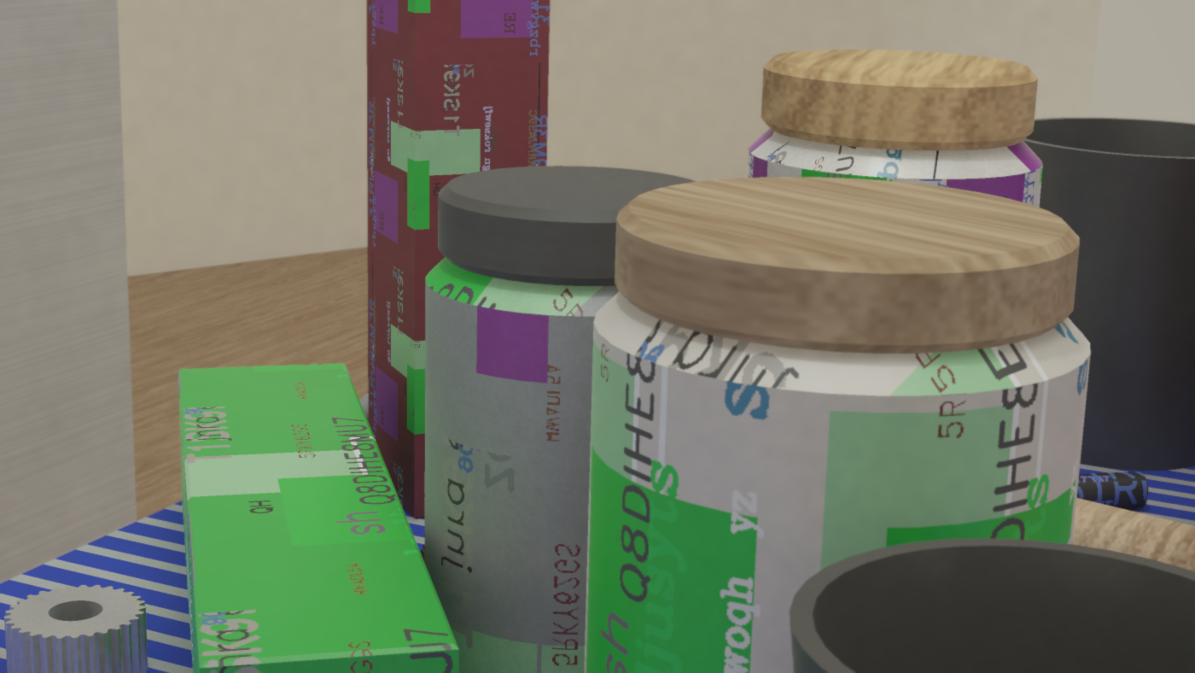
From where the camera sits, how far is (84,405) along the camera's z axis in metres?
0.961

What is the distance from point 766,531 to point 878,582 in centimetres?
2.9

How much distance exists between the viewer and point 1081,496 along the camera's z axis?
0.530 m

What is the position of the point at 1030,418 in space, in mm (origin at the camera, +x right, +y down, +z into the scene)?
(67, 13, 287)

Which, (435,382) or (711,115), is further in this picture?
(711,115)

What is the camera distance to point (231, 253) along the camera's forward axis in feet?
12.924

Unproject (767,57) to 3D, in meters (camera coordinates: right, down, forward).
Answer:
(0.445, -0.729, 4.819)

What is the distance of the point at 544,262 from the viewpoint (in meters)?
0.359

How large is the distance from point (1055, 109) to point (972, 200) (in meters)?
5.510

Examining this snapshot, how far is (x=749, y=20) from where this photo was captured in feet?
15.581

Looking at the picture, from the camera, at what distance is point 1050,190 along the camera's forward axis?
0.557m

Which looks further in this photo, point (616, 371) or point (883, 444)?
point (616, 371)

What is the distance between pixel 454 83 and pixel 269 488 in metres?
0.129

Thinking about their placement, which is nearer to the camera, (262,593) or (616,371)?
(616,371)

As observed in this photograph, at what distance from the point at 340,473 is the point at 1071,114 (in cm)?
552.5

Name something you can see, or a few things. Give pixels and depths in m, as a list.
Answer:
- gear (77,632): 0.396 m
- box (298,531): 0.388 m

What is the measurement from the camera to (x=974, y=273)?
27.8 centimetres

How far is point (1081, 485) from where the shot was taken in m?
0.530
